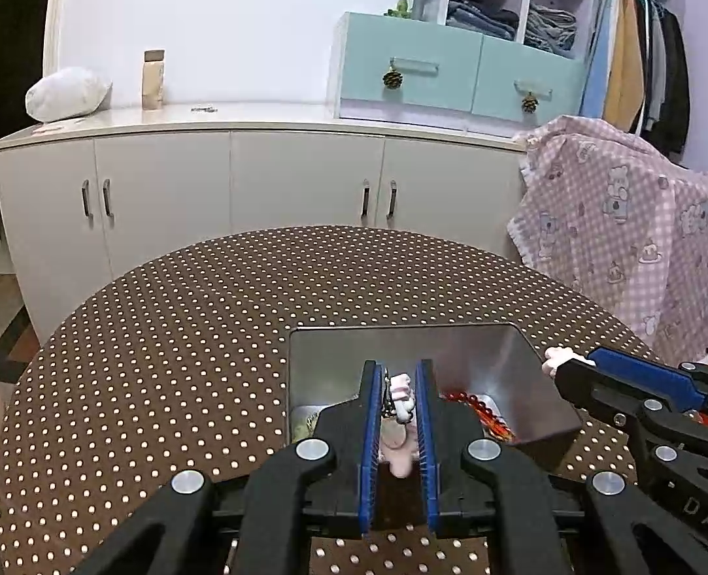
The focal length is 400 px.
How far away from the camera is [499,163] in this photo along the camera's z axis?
3.265ft

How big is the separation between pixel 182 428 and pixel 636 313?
816mm

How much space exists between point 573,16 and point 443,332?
1.280 m

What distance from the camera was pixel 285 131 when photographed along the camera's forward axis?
2.920 feet

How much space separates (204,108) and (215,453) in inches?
44.99

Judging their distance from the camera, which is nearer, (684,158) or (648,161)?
(648,161)

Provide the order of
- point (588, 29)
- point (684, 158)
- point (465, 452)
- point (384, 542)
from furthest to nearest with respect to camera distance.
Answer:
1. point (684, 158)
2. point (588, 29)
3. point (384, 542)
4. point (465, 452)

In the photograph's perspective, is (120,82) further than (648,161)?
Yes

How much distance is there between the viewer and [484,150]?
973 millimetres

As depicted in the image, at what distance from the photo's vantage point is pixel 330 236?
19.11 inches

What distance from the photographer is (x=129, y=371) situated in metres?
0.261

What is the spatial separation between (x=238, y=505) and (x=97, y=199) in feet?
3.546

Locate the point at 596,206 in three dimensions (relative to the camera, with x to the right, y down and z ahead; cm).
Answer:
(57.3, -19.2, 82.3)

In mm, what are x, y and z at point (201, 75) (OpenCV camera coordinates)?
(-540, -708, 1169)

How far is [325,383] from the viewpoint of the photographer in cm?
24.4

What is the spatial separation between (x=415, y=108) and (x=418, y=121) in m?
0.038

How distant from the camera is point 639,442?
95 millimetres

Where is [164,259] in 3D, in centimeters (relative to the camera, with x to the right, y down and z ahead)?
(-20.6, -2.8, 40.2)

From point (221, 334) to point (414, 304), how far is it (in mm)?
175

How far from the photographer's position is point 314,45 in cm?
117.1

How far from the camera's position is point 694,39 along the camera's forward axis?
32.58 inches

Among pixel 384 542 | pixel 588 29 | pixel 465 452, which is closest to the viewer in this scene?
pixel 465 452

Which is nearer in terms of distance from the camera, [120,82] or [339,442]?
[339,442]
